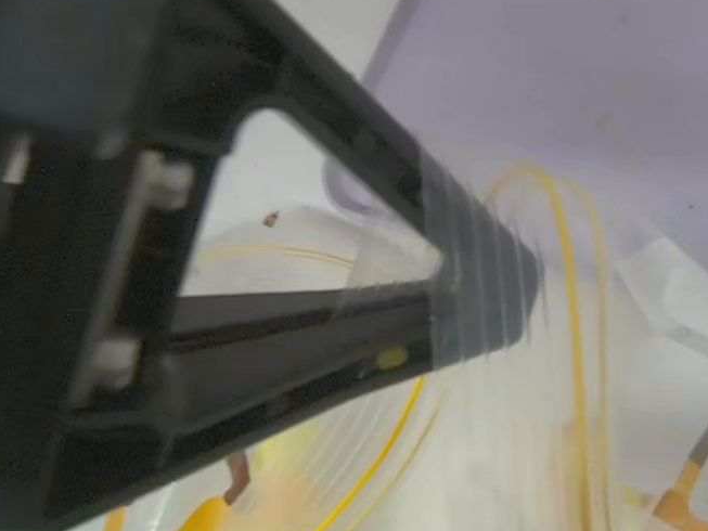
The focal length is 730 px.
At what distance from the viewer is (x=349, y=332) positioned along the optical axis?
0.400 ft

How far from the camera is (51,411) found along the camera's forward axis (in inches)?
3.69

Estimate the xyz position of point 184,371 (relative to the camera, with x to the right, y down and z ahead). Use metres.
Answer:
(-0.023, 0.013, 0.109)

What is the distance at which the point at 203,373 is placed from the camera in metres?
0.110

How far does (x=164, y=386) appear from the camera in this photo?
10.6 cm

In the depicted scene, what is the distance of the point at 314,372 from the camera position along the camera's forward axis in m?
0.119

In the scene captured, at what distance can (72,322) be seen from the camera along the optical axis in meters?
0.092

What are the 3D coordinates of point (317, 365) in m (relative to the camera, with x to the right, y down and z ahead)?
(-0.005, 0.014, 0.119)

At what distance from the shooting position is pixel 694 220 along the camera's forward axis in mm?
283

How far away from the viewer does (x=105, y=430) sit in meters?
0.102

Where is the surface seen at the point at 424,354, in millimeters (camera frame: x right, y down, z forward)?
(13, 14, 131)

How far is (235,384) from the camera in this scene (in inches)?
4.42
